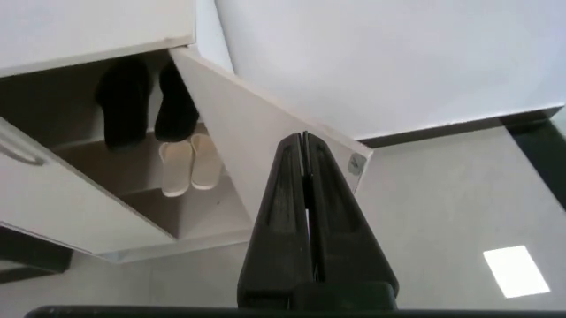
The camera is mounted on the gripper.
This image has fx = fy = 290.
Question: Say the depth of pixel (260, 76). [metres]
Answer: Approx. 0.687 m

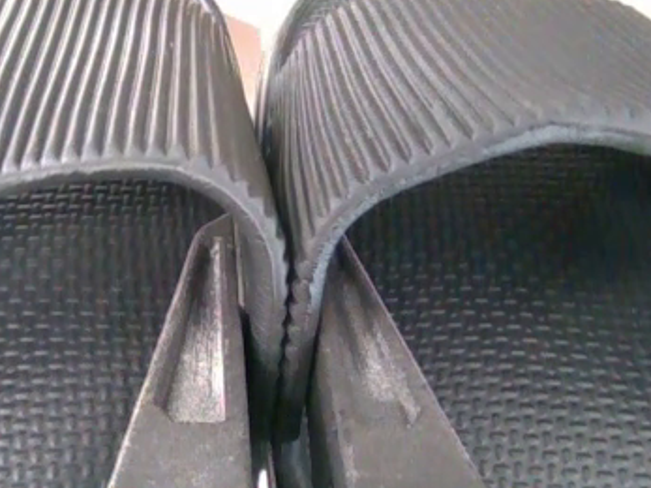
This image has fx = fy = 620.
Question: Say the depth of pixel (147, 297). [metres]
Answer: Approx. 0.125 m

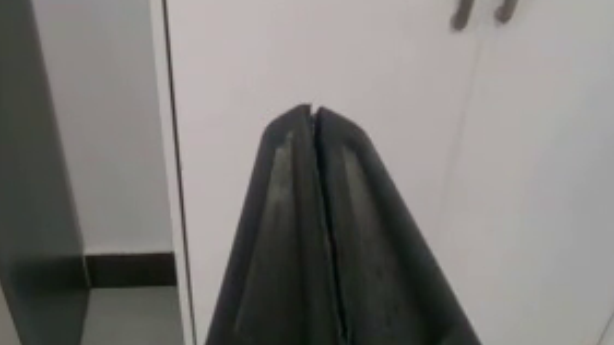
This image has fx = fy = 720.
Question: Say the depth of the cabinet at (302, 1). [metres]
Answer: Approx. 0.552 m

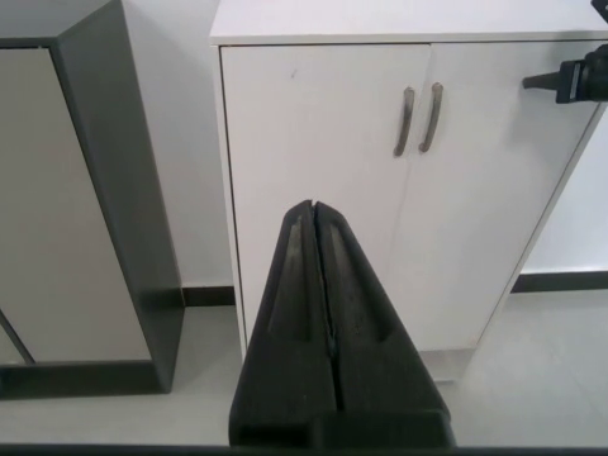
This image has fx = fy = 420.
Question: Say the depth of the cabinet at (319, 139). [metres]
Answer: Approx. 0.557 m

